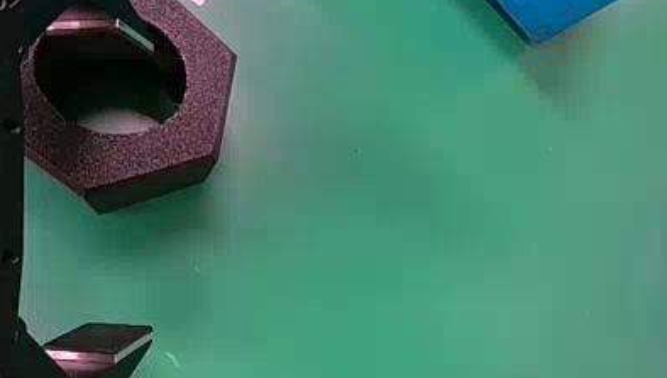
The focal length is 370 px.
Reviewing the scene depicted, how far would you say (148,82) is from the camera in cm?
18.8

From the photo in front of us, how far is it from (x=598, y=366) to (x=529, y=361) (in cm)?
8.7

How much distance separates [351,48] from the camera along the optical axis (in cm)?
25.4

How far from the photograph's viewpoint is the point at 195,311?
0.594 feet

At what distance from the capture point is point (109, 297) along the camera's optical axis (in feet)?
0.544

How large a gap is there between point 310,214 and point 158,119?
9.7 centimetres

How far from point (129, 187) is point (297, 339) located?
0.391 feet

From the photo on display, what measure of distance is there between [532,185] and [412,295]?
0.157 m

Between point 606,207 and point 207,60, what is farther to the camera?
point 606,207

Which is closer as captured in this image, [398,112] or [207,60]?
[207,60]

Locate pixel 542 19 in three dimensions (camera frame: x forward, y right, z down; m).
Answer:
(0.313, 0.179, -0.146)

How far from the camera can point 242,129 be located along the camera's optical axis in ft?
0.687

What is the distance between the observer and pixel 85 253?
16.5 cm

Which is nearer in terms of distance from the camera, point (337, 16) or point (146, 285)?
point (146, 285)

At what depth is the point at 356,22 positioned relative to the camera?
10.26 inches

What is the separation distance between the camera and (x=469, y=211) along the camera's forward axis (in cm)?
27.6

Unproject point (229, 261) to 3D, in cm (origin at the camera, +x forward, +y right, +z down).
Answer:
(19.3, -5.5, 3.9)

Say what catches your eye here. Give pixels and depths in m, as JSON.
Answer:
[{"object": "blue bin", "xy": [562, 5], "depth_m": 0.298}, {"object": "nut", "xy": [202, 94], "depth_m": 0.150}]
